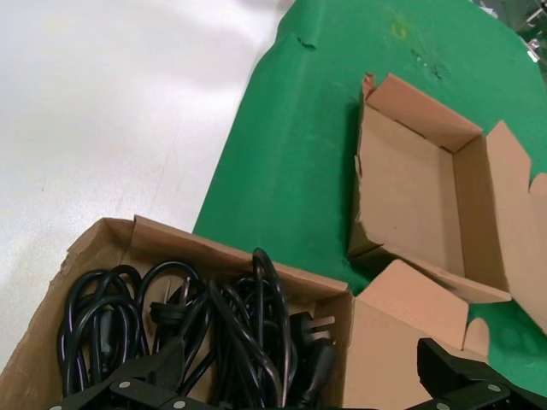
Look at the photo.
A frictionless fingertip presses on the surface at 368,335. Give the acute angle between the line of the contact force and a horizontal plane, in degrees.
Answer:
76
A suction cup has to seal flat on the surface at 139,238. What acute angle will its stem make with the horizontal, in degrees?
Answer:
4
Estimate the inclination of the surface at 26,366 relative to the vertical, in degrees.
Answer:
19
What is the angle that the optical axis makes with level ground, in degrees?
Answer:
56
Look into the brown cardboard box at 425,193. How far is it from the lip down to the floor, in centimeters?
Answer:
5
